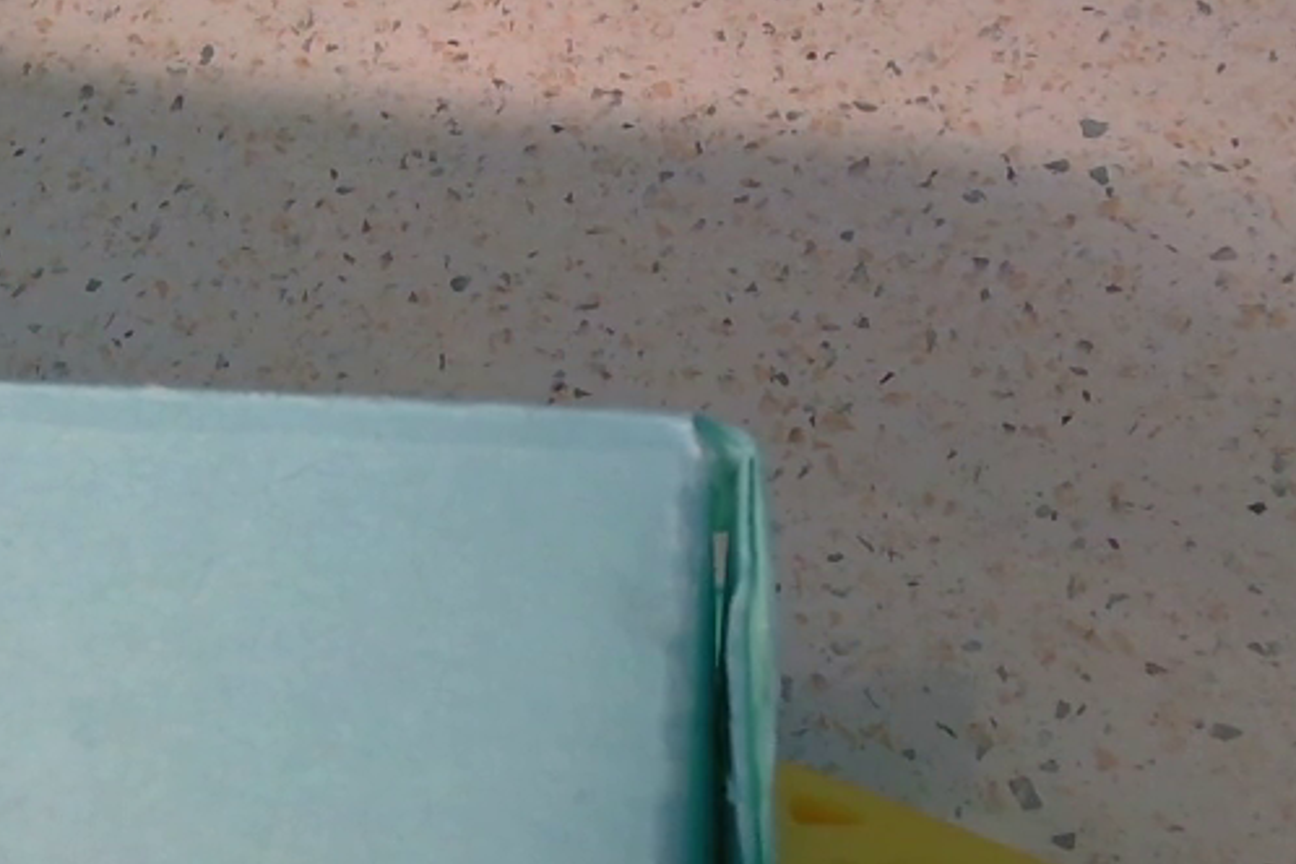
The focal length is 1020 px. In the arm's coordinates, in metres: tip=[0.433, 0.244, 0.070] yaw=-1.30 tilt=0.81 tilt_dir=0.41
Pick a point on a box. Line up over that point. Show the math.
Box: at (290, 724)
Going straight down, the gripper lands at: (706, 815)
Offset right in the image ≈ -0.016 m
Offset up in the image ≈ 0.006 m
Image right, in the arm's axes = (cos(yaw), sin(yaw)) = (cos(-1.30), sin(-1.30)) = (0.267, -0.964)
Image up, in the arm's axes = (-sin(yaw), cos(yaw)) = (0.964, 0.267)
Move = offset right × image right + offset up × image up = -0.016 × (0.267, -0.964) + 0.006 × (0.964, 0.267) = (0.002, 0.017) m
New position = tip + move = (0.433, 0.244) + (0.002, 0.017) = (0.435, 0.261) m
Distance to move = √(0.002² + 0.017²) = 0.017 m
Lined up before moving (within 0.02 m)? 0.017 < 0.02, so yes
